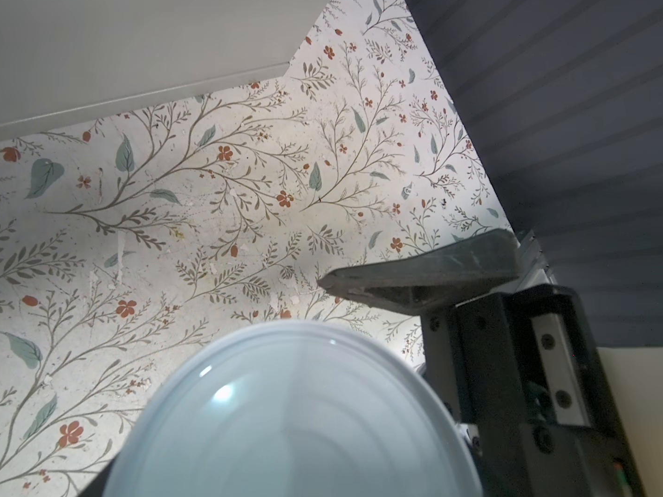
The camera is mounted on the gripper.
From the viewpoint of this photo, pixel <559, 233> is 60 centimetres away.
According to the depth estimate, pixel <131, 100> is 25 centimetres from the camera.
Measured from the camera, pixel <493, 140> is 60 centimetres away.
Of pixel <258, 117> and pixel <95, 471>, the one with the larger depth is pixel <258, 117>.
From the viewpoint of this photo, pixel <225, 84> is 31 centimetres away.
